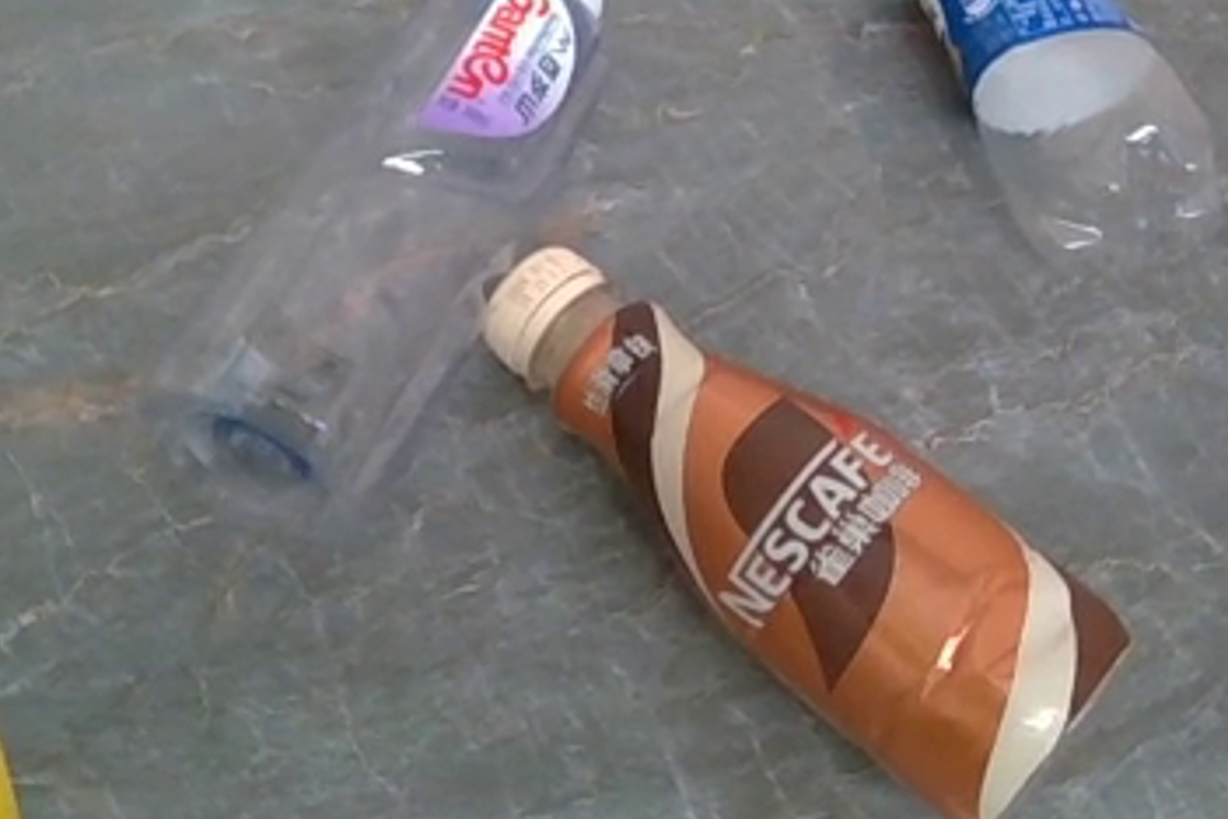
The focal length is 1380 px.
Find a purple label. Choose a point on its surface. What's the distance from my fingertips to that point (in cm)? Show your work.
Where the fingertips would meet: at (693, 782), depth: about 9.4 cm
Purple label: at (512, 61), depth: about 34.0 cm
Forward = object depth - fingertip depth = 34.0 - 9.4 = 24.6 cm
Right of the fingertips: about -4.1 cm
Down from the fingertips: about -8.7 cm
Distance = sqrt(forward^2 + right^2 + down^2) = sqrt(24.6^2 + (-4.1)^2 + (-8.7)^2) = 26.4 cm
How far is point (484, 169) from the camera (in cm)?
32.2
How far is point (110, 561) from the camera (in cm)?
29.3
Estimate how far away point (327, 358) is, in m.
0.28
